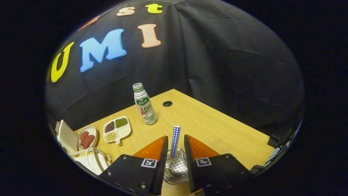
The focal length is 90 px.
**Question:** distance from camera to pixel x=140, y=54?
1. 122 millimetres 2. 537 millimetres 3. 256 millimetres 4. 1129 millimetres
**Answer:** 2

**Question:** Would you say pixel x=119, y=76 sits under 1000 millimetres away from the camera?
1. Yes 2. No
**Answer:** 1

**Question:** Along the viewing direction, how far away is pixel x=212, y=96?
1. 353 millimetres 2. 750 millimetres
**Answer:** 2

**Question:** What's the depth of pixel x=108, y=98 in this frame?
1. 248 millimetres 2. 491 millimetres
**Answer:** 2

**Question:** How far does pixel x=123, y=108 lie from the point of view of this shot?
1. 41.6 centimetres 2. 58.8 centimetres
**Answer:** 2

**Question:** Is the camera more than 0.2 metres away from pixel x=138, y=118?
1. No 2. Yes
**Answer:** 2

